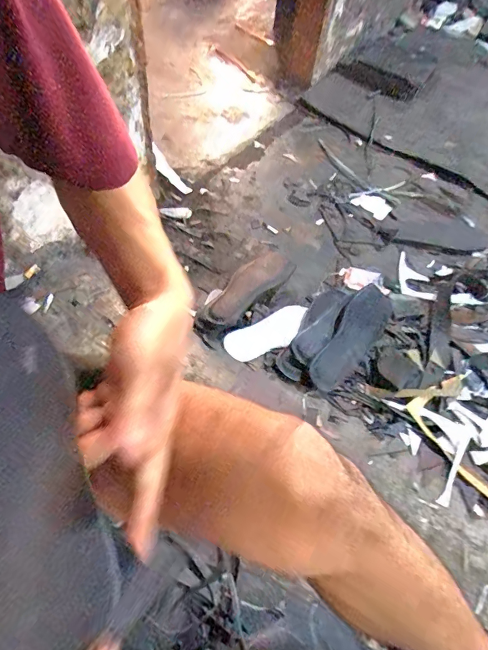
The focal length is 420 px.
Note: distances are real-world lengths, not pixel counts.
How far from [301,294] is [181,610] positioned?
0.598 m

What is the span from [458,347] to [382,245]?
0.990ft

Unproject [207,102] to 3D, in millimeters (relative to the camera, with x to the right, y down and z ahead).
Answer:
(-116, -711, 1327)

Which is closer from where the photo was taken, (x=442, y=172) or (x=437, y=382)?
(x=437, y=382)

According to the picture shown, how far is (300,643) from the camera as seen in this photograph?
464mm

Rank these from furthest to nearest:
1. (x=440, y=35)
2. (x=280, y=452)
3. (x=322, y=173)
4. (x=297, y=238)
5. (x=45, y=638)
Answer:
1. (x=440, y=35)
2. (x=322, y=173)
3. (x=297, y=238)
4. (x=280, y=452)
5. (x=45, y=638)

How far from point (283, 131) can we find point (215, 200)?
37.8 cm

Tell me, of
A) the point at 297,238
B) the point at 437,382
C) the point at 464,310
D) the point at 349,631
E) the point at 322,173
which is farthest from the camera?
the point at 322,173

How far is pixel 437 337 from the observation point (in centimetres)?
82.9

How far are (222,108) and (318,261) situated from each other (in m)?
0.694

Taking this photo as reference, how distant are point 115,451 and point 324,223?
878mm

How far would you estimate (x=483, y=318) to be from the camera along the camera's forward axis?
33.65 inches

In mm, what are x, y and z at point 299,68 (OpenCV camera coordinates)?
(212, -974, 1574)

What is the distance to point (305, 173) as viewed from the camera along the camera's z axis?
1.120 meters

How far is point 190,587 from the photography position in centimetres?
50.0

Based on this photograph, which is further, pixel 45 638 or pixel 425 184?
pixel 425 184

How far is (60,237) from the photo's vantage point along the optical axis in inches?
31.15

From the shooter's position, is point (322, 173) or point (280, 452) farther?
point (322, 173)

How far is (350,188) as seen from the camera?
111.2 centimetres

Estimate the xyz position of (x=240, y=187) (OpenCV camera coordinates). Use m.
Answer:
(-0.009, -0.354, 1.067)

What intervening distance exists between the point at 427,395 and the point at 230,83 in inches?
48.66

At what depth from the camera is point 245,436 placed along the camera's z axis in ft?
0.837

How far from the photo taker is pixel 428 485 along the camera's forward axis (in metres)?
0.655
